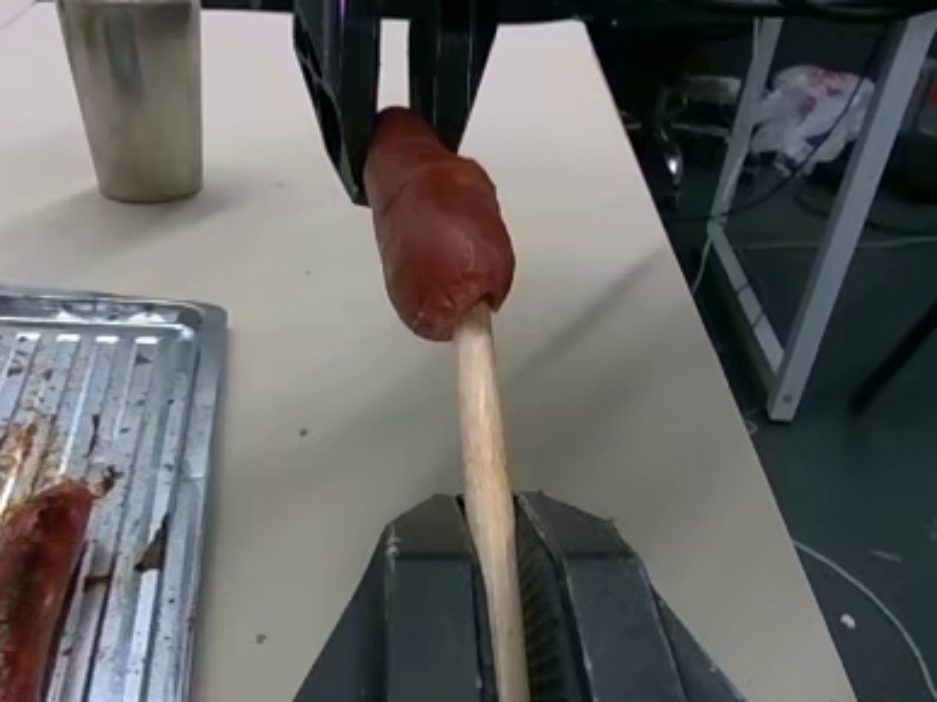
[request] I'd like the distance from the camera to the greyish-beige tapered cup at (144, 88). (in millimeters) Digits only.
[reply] 391
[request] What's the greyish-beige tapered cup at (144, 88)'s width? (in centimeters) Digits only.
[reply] 5.1
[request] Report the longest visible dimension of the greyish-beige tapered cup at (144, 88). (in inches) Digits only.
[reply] 3.2
